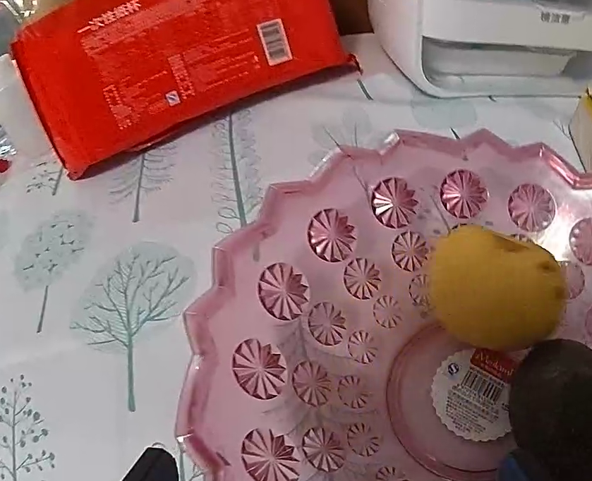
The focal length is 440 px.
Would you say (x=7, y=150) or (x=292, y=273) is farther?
(x=7, y=150)

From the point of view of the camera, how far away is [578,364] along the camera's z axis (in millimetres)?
161

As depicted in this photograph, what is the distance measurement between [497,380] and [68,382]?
0.270 metres

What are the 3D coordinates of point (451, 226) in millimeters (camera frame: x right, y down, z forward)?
(92, -11, 249)

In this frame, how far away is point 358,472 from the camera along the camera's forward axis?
180 millimetres

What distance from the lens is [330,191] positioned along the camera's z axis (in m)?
0.239

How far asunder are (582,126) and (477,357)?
0.242 metres

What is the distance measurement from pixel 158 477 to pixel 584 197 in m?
0.258

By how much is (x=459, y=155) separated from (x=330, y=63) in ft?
0.674

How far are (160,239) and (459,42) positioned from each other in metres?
0.296

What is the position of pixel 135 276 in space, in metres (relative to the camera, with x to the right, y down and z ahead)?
(-0.115, 0.022, 0.298)

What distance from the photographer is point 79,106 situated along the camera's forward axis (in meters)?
0.335

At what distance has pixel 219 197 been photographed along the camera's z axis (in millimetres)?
334

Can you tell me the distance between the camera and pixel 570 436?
142 millimetres

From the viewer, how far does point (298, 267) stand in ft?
0.741

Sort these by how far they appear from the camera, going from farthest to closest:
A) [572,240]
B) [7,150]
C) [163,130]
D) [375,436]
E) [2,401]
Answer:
[7,150] > [163,130] > [2,401] > [572,240] > [375,436]

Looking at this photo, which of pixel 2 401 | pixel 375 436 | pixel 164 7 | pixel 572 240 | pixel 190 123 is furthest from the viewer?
pixel 190 123

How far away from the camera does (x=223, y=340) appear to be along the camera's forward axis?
187 mm

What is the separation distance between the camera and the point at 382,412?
211 mm

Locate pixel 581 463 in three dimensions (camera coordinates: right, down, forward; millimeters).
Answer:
(122, 89, 137)

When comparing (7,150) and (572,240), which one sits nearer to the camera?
(572,240)

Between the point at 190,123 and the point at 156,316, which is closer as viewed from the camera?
the point at 156,316

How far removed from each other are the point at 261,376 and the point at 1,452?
0.692 ft
